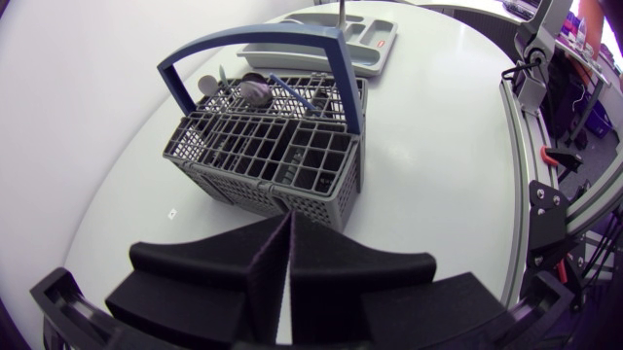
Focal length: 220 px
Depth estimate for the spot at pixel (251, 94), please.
It's about 220 millimetres away.

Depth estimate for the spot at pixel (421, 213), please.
It's about 243 millimetres away.

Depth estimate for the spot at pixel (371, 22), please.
It's about 498 millimetres away.

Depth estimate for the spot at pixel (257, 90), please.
It's about 218 millimetres away.

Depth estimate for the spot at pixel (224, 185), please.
It's about 233 millimetres away.

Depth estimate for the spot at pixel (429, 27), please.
It's about 521 millimetres away.

